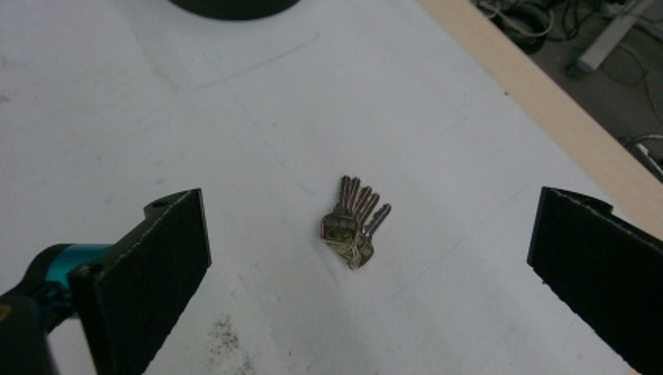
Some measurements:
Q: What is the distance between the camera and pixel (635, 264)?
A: The camera is 65 mm from pixel (635, 264).
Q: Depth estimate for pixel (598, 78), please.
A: 1290 mm or so.
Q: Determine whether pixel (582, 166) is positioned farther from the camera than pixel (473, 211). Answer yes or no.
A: yes
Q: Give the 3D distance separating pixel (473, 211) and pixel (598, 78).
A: About 1454 mm apart.
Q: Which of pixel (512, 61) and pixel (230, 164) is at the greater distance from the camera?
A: Pixel (512, 61), by depth.
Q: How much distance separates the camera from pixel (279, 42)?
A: Looks like 285 mm.
